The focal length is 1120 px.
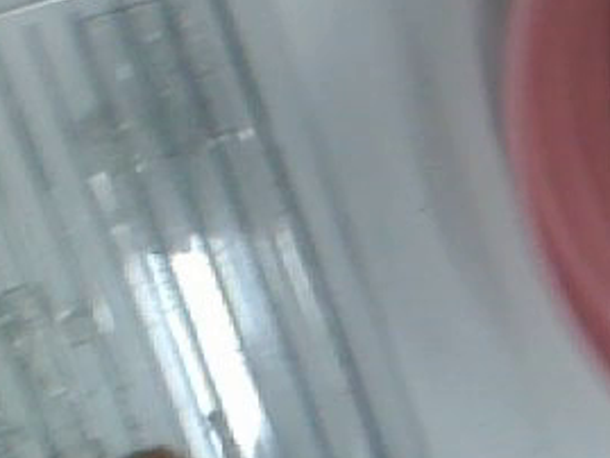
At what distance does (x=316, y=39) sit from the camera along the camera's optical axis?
27.3 centimetres

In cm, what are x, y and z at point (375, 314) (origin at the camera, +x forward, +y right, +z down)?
(28.5, 1.8, 2.2)

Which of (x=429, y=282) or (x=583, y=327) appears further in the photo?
(x=429, y=282)

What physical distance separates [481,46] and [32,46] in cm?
11.0

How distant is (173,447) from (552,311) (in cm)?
10.2

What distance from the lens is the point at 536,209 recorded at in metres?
0.257

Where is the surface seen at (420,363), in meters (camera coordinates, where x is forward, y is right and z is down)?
(0.287, 0.030, 0.034)

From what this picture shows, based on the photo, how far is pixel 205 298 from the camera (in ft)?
0.929

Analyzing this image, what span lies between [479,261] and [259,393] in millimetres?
65

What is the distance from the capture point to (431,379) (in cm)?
28.8

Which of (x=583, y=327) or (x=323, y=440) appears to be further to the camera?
(x=323, y=440)

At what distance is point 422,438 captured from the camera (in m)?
0.290

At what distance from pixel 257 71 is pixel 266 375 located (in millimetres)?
77

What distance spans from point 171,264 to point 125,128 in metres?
0.036

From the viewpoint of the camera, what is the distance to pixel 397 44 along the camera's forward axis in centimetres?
27.3

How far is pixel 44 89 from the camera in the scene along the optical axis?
27.5 cm

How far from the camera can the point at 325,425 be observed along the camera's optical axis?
28.8cm

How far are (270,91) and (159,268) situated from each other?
0.172 ft

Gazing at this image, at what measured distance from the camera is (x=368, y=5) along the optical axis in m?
0.272

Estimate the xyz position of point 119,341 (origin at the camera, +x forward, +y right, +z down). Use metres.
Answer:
(0.285, -0.047, 0.028)
